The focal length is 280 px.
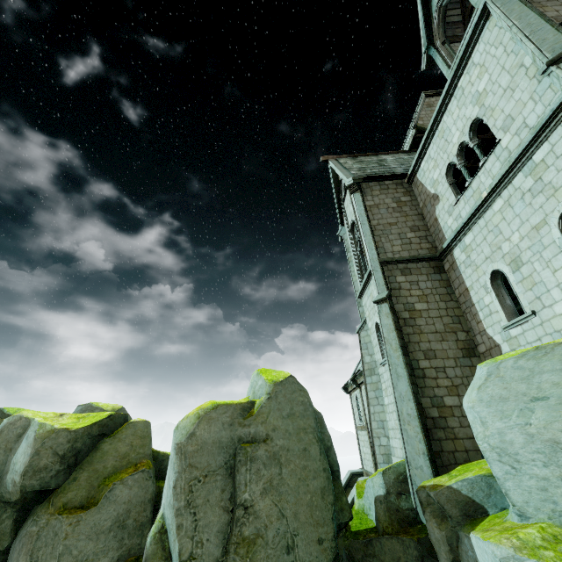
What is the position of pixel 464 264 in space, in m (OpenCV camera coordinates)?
(7.74, -0.68, 11.83)

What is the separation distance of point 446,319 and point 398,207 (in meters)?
6.48

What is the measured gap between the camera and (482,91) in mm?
10086

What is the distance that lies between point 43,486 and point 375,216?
16.2 metres

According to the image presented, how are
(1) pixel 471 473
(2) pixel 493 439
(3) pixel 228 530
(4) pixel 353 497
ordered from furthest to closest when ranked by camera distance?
(4) pixel 353 497
(1) pixel 471 473
(3) pixel 228 530
(2) pixel 493 439

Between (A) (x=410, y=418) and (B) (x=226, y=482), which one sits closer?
(B) (x=226, y=482)

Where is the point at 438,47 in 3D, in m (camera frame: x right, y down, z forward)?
(7.30, -10.80, 13.02)

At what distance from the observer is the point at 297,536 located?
6.44 m

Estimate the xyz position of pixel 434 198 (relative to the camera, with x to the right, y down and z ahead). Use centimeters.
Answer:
(749, -406, 1373)

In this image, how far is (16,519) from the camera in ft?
24.8

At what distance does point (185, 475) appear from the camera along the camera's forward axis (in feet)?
21.5

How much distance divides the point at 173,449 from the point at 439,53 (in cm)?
1854

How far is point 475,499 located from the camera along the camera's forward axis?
6.58 meters

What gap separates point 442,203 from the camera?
13109 millimetres

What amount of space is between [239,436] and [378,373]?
956 cm

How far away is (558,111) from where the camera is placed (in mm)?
7320

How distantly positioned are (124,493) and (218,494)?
342 cm

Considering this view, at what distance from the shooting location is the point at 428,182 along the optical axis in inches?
555

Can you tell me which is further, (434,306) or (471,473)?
(434,306)

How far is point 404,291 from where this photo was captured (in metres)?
12.8

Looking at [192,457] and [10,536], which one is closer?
[192,457]

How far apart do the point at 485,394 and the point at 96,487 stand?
10448 mm

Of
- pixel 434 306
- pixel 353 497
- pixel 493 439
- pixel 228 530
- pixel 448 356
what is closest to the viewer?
pixel 493 439
